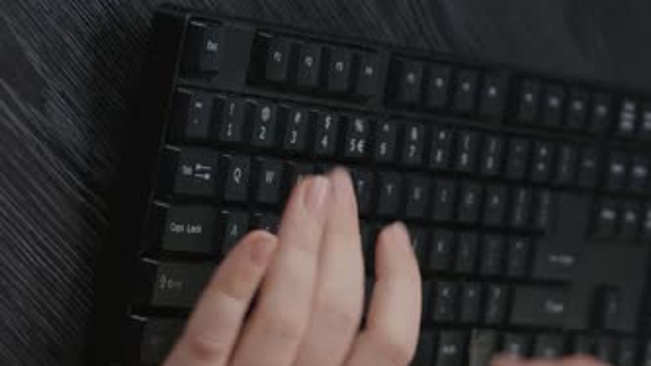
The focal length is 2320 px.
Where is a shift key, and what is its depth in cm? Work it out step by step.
Location: (173, 282)
Edge pixels: (139, 286), (212, 274)
Apparent size = sqrt((212 - 139)^2 + (286 - 274)^2) = 74 px
Real size ≈ 3.5 cm
Distance from the camera = focal length * real size / apparent size = 2320 * 3.5 / 74 = 109.7 cm
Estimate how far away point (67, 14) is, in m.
1.096
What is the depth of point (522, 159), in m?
1.222
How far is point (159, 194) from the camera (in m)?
1.089
